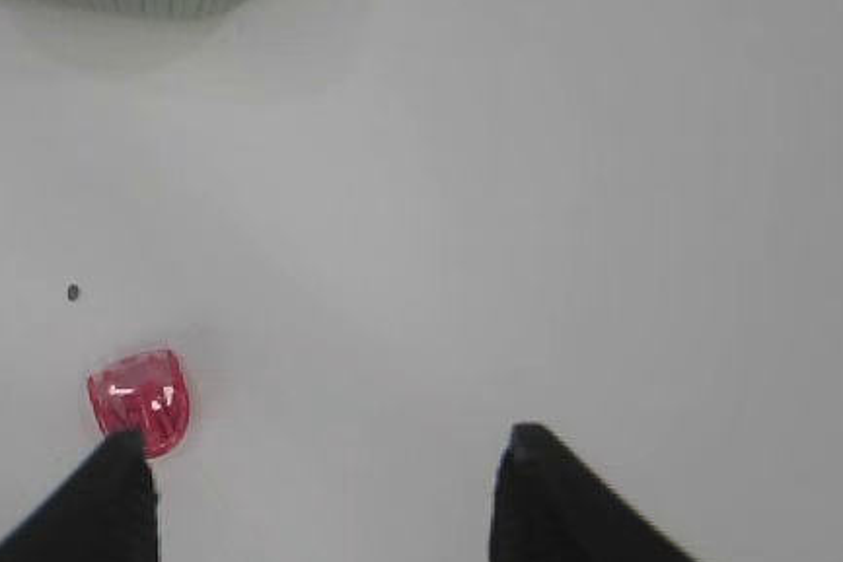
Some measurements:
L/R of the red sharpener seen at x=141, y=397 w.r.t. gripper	left
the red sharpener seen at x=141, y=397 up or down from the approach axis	down
